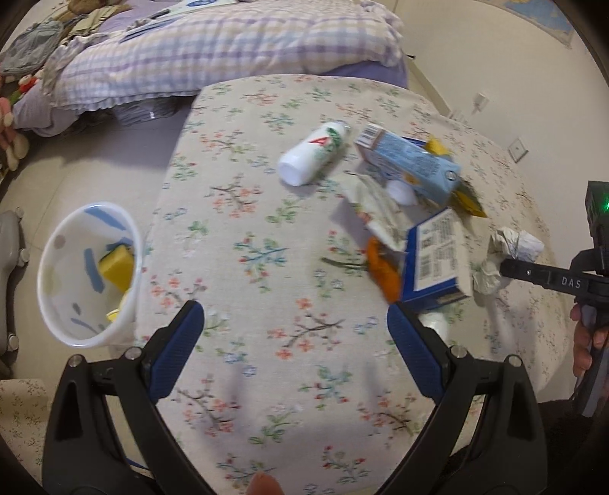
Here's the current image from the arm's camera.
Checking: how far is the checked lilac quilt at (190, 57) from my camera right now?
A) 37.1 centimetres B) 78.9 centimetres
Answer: A)
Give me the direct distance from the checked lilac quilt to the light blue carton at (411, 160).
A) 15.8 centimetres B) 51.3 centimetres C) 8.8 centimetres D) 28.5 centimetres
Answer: B)
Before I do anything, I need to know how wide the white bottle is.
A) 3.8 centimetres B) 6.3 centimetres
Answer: A)
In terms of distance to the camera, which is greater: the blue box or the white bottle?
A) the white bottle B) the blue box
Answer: A)
